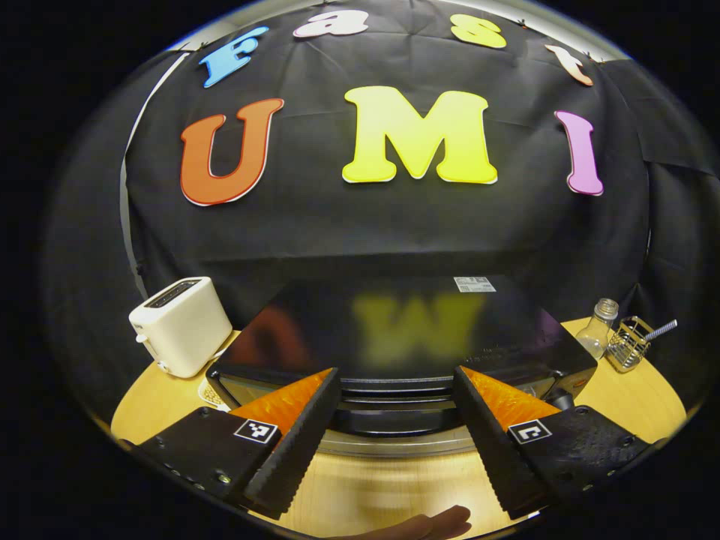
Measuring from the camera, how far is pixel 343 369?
0.491 ft

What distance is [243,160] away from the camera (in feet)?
1.453

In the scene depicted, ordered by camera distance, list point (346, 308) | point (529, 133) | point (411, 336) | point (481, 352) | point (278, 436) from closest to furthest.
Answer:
point (278, 436), point (481, 352), point (411, 336), point (346, 308), point (529, 133)

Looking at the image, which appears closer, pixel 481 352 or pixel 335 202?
pixel 481 352

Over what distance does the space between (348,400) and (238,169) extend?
542mm

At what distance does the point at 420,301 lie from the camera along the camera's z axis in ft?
0.770

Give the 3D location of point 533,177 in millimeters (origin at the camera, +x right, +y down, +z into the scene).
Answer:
(392, -253, 410)

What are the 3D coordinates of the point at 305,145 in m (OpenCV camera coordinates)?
(-0.125, -0.292, 0.433)

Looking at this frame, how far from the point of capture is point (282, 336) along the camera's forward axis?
0.194m

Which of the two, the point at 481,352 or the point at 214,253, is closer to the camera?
the point at 481,352

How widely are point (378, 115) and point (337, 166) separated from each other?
160 mm

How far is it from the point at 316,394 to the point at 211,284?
1.510ft

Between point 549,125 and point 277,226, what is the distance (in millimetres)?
728

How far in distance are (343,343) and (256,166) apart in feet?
1.542

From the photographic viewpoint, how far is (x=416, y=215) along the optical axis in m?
0.455

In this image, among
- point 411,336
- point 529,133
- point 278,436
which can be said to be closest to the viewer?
point 278,436

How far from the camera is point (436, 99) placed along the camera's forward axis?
1.277 feet

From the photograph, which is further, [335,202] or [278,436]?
[335,202]

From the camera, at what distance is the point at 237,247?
0.493 m

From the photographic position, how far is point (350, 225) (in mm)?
468

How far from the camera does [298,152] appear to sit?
437mm

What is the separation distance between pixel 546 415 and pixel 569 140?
0.698 metres

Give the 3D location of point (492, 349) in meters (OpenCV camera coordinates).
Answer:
(0.095, 0.067, 0.147)
